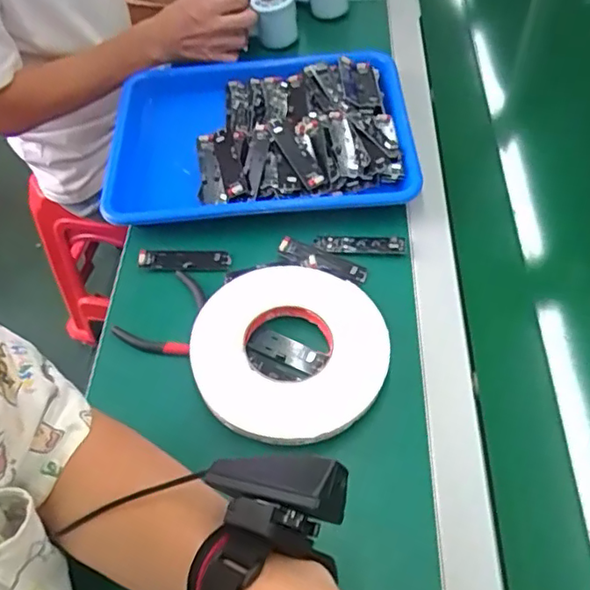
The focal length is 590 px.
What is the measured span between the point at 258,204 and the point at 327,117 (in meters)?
0.138

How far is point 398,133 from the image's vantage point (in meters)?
0.652

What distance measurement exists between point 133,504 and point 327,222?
1.149 feet

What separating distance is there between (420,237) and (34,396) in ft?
1.279

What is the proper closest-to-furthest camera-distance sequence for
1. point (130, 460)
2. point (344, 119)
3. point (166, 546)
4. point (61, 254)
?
point (166, 546) < point (130, 460) < point (344, 119) < point (61, 254)

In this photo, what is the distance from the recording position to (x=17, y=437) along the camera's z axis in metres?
0.355

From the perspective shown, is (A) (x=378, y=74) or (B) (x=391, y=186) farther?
(A) (x=378, y=74)

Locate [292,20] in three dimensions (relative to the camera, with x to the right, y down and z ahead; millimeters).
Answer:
(-3, -353, 758)

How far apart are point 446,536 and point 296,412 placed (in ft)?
0.483

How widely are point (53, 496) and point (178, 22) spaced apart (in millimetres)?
586

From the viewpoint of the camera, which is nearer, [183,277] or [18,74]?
[183,277]

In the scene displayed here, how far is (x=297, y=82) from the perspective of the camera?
70.7 cm

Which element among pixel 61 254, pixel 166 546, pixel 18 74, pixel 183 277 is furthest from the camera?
pixel 61 254

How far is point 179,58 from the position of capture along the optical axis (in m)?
0.748

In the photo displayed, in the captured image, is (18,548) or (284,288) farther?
(284,288)

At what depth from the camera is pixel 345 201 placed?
607mm

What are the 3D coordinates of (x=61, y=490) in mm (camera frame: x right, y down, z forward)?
(-149, 125, 376)

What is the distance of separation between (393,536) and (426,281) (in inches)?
9.35

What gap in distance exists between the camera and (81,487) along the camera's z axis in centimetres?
37.5

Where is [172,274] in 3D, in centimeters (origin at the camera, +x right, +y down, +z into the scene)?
(-12.3, -2.1, 59.0)

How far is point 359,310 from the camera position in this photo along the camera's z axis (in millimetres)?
535

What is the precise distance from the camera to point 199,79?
0.730 metres

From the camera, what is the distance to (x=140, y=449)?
0.395 metres
